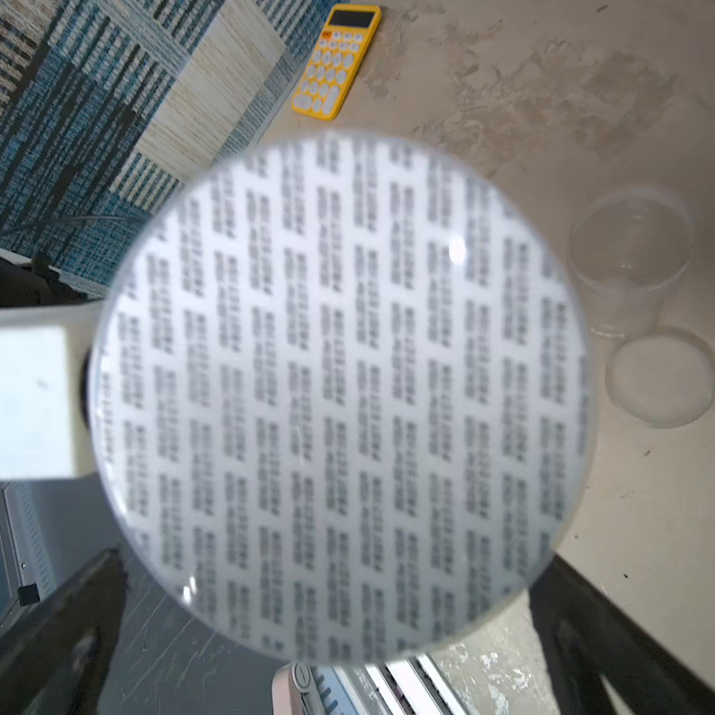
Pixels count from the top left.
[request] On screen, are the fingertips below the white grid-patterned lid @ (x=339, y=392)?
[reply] yes
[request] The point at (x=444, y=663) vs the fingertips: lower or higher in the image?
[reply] lower
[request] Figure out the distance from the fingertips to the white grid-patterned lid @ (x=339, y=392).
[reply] 52 mm
